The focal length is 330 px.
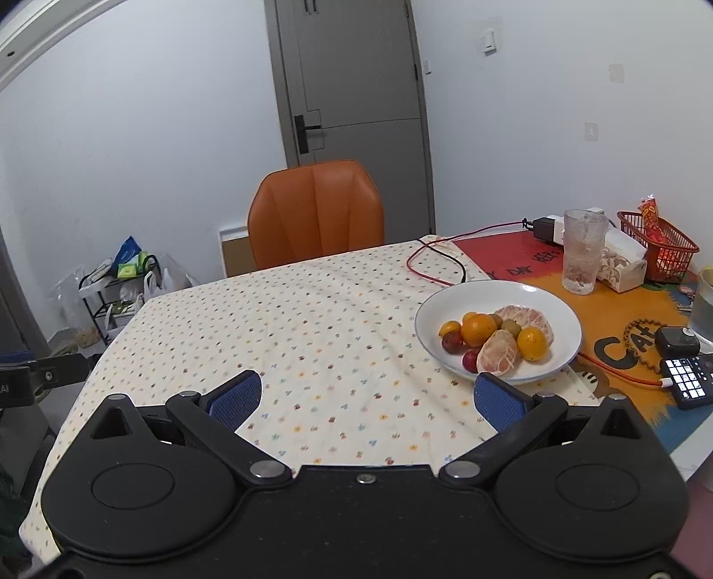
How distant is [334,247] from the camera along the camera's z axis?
1217 millimetres

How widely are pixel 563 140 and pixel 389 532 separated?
1127mm

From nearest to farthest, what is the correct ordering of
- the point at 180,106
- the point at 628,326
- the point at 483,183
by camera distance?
the point at 628,326 < the point at 483,183 < the point at 180,106

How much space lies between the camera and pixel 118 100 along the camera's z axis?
4.629ft

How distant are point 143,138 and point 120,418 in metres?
2.268

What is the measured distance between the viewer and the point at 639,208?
22.70 inches

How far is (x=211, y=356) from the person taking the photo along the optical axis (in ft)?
1.490

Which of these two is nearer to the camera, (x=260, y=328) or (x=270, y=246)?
(x=260, y=328)

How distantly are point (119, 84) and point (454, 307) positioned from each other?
7.790 ft

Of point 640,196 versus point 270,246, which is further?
point 270,246

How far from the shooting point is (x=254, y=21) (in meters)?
1.412

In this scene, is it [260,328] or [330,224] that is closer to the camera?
[260,328]

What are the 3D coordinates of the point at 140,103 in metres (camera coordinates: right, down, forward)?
(-1.430, -1.197, 1.473)

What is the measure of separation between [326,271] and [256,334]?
0.220m

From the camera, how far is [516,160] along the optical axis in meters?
1.132

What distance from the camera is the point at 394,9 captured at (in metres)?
1.515

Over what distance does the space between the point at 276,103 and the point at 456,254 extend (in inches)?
65.29

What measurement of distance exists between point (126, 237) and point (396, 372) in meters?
2.274

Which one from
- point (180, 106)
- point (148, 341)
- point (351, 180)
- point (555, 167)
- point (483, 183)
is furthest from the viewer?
point (180, 106)

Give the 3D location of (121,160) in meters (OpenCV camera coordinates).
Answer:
(-1.596, -0.868, 1.599)

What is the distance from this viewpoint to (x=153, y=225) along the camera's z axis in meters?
1.847

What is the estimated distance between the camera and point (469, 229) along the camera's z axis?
5.610 ft

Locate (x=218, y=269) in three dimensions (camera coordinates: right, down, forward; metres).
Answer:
(-0.996, -0.165, 2.076)
